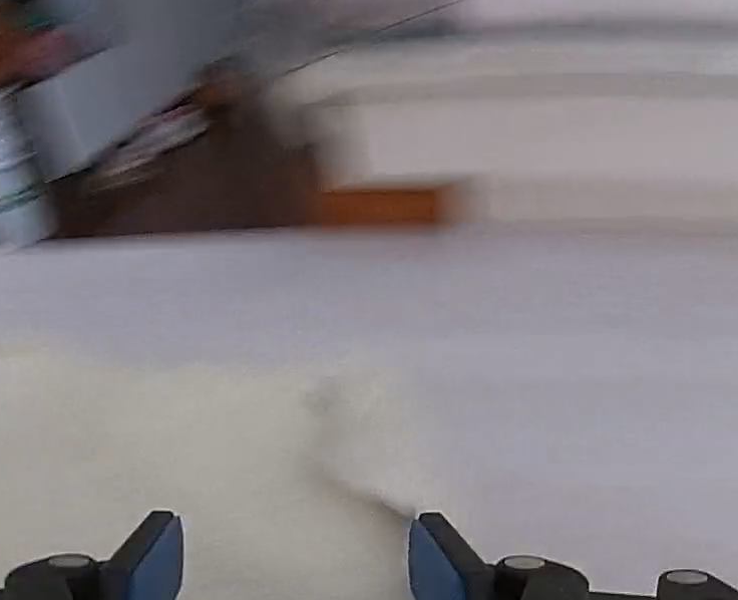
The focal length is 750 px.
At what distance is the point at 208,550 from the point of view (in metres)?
0.22

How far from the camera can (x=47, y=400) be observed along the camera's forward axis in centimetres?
30.3

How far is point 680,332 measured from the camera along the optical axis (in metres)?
0.27

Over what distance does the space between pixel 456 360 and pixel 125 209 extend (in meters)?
2.12

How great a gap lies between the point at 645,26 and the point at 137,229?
1.95m

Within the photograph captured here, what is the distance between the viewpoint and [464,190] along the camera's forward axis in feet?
1.33

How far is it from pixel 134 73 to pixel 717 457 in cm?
269.6

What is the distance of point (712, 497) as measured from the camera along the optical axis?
0.20 metres

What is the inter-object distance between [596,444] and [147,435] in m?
0.16

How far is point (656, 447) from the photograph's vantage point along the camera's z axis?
0.23m

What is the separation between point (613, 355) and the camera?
0.27 m

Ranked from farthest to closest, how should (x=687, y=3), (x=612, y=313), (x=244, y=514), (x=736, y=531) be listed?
(x=687, y=3) → (x=612, y=313) → (x=244, y=514) → (x=736, y=531)

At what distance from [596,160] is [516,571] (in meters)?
0.31

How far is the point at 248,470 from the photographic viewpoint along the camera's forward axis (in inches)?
9.77

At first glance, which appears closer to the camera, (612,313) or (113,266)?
(612,313)

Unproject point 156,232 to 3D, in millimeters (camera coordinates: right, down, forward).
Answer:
(-598, -198, 2056)

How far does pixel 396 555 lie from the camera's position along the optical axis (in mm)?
207

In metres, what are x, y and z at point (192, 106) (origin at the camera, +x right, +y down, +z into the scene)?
(-0.691, -0.779, 2.853)

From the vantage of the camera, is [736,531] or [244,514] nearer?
[736,531]

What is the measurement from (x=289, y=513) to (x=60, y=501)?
89 millimetres

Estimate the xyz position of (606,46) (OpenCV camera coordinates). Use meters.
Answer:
(0.113, -0.120, 0.326)

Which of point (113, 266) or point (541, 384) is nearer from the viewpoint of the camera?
point (541, 384)

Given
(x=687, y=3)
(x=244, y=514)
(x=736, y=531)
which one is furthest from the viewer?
(x=687, y=3)
